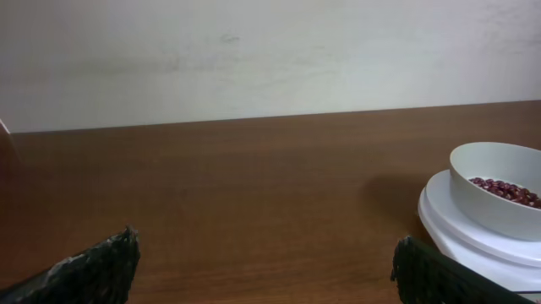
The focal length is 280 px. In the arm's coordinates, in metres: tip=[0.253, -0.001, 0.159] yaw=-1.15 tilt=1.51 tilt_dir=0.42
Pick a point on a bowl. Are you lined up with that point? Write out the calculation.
Bowl: at (504, 161)
Going straight down, the gripper lands: below the picture
Offset right in the picture ≈ 0.265 m
Offset up in the picture ≈ 0.202 m
Picture right, in the arm's axes = (cos(yaw), sin(yaw)) = (cos(-1.15), sin(-1.15)) = (0.408, -0.913)
Picture up, in the arm's axes = (-sin(yaw), cos(yaw)) = (0.913, 0.408)
Move = offset right × picture right + offset up × picture up = 0.265 × (0.408, -0.913) + 0.202 × (0.913, 0.408) = (0.293, -0.160) m
Goal = tip + move = (0.253, -0.001) + (0.293, -0.160) = (0.546, -0.161) m
Distance to move = √(0.293² + (-0.160)²) = 0.334 m
Lined up (within 0.02 m)? 0.334 ≥ 0.02, so no
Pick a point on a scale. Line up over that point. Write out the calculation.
Scale: at (502, 257)
Going straight down, the gripper lands: below the picture
Offset right in the picture ≈ 0.207 m
Offset up in the picture ≈ 0.105 m
Picture right, in the arm's axes = (cos(yaw), sin(yaw)) = (cos(-1.15), sin(-1.15)) = (0.408, -0.913)
Picture up, in the arm's axes = (-sin(yaw), cos(yaw)) = (0.913, 0.408)
Move = offset right × picture right + offset up × picture up = 0.207 × (0.408, -0.913) + 0.105 × (0.913, 0.408) = (0.180, -0.146) m
Goal = tip + move = (0.253, -0.001) + (0.180, -0.146) = (0.433, -0.147) m
Distance to move = √(0.180² + (-0.146)²) = 0.232 m
Lined up already (within 0.02 m)? 0.232 ≥ 0.02, so no
